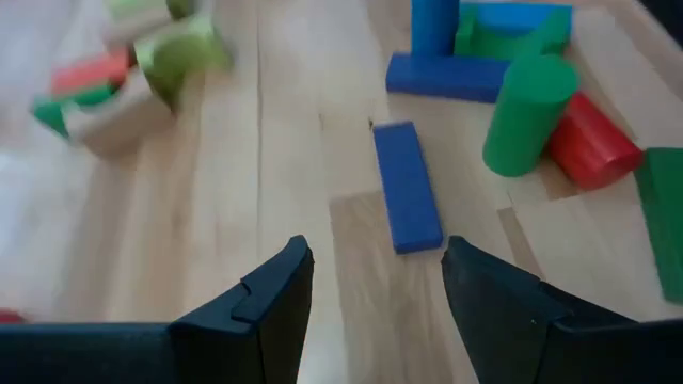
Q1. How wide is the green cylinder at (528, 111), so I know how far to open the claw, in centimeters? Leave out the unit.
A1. 2.8

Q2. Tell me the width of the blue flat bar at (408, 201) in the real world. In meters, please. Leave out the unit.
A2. 0.025

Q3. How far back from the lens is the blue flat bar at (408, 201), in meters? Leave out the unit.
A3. 0.180

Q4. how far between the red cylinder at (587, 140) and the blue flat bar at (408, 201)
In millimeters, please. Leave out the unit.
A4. 91

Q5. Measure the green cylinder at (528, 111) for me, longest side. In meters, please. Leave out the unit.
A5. 0.064

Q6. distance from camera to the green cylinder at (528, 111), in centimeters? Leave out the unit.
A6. 14.7

